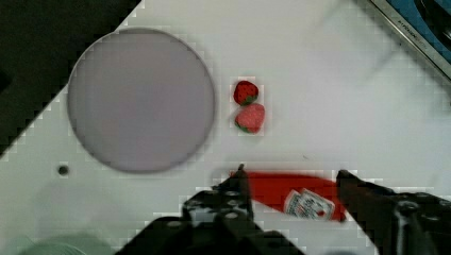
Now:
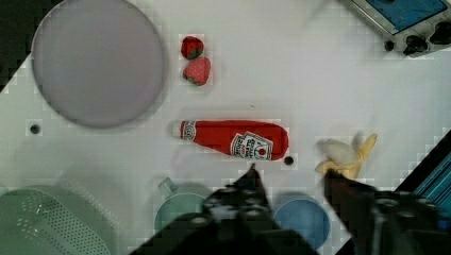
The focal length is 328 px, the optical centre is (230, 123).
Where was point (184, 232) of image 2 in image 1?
on the gripper
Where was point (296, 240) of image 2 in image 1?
on the gripper
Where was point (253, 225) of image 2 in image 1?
on the gripper
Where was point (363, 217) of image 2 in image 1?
on the gripper
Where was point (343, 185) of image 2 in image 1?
on the gripper
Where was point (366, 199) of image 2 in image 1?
on the gripper
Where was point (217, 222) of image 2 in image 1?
on the gripper
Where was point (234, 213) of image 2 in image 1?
on the gripper
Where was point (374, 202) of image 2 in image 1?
on the gripper
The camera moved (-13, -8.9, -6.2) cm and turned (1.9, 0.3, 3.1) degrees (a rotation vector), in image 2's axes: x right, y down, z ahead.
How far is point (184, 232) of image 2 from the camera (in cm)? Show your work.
In image 1: it moves with the camera, so can't triangulate
Estimated depth ≈ 9.8 cm
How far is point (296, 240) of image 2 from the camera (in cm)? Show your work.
In image 1: it moves with the camera, so can't triangulate
Estimated depth ≈ 8.6 cm
